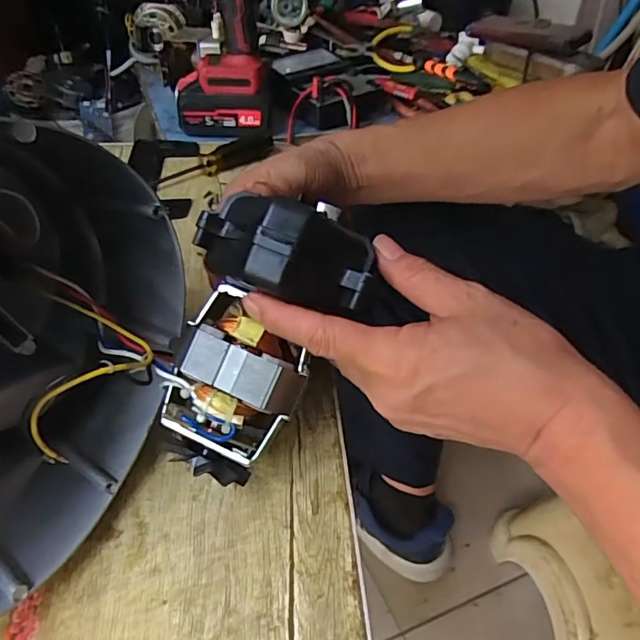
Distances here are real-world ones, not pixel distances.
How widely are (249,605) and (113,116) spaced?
94.3 centimetres

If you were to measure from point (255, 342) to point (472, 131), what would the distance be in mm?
276

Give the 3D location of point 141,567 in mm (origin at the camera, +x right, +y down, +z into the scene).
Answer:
(-105, 144, 282)

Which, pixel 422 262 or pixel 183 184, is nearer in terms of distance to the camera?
pixel 422 262

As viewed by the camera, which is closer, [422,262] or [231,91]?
[422,262]

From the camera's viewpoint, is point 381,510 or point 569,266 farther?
point 381,510

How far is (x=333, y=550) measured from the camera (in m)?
0.302

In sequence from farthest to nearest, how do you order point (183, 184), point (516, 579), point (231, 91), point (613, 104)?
point (516, 579) → point (231, 91) → point (183, 184) → point (613, 104)

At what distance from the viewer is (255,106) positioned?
2.182ft

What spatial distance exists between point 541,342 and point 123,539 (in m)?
0.255

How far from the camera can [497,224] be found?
48.8 centimetres

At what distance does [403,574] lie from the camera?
742mm

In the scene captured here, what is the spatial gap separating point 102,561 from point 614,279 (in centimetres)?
47.6

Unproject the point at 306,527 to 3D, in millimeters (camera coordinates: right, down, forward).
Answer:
(-11, 127, 311)

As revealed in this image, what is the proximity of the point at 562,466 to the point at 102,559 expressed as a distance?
0.251m

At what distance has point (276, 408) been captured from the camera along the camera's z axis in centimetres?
28.4

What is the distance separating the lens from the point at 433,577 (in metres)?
0.729

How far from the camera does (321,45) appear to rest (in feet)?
2.806

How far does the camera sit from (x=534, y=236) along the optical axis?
1.613ft

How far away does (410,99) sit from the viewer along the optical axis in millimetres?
798

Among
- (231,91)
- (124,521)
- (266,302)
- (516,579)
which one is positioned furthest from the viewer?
(516,579)

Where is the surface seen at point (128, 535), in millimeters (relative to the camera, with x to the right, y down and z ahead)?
(-118, 131, 294)

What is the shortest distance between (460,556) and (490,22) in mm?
851
